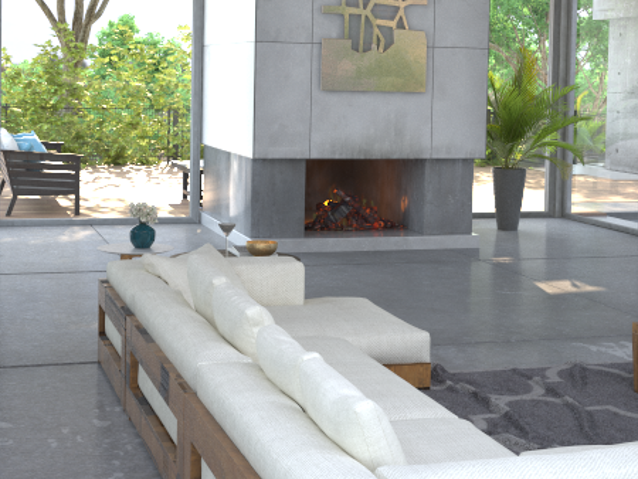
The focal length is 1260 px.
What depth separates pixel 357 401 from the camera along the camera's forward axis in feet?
10.2

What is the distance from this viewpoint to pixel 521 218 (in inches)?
515

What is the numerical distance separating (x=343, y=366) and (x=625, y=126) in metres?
7.75

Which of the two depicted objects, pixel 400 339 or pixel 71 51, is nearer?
pixel 400 339

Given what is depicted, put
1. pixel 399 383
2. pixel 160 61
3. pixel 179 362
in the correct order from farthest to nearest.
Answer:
pixel 160 61, pixel 399 383, pixel 179 362

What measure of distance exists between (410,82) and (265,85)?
1.23 meters

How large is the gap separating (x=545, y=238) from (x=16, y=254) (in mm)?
4689

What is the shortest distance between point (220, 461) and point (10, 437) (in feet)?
5.79

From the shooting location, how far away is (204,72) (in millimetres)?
11955

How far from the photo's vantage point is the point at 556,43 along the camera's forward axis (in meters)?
13.1

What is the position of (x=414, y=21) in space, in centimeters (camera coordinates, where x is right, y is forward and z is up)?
(80, 1037, 182)

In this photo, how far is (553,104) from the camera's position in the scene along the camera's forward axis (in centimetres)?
1215

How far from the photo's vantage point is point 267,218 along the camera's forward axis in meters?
10.4

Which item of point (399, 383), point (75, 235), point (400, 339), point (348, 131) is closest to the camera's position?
point (399, 383)

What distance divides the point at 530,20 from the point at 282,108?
399 cm

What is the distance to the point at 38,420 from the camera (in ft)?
17.5

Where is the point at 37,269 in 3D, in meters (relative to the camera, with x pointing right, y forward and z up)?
(-2.03, 9.23, -0.21)

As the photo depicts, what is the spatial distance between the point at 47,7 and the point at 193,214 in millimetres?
2381

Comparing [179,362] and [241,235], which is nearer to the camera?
[179,362]

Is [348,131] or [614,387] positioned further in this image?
[348,131]

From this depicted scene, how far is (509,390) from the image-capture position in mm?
5877

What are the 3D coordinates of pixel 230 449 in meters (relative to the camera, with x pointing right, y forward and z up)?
(-0.24, 3.53, -0.57)

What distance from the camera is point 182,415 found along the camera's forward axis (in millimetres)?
4168
